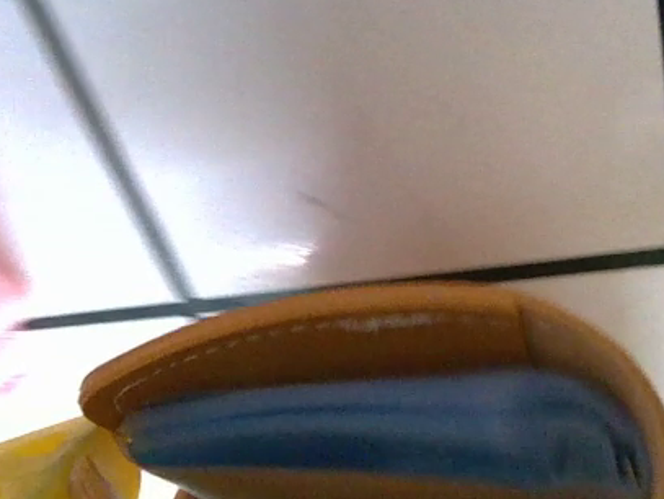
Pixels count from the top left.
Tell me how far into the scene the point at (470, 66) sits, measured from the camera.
0.097 meters from the camera.
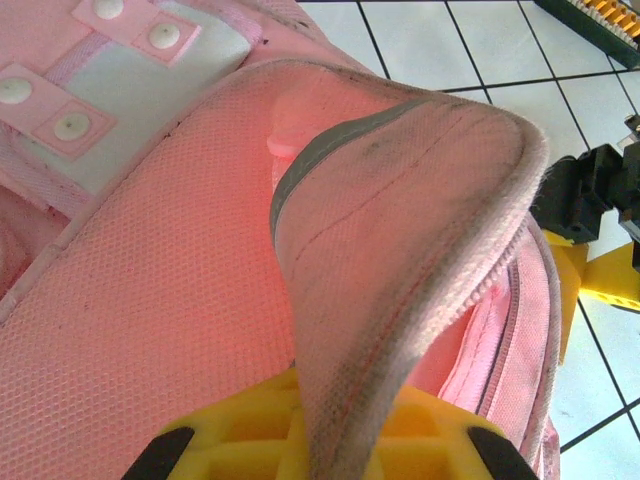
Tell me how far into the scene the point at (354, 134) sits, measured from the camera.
0.105 meters from the camera.
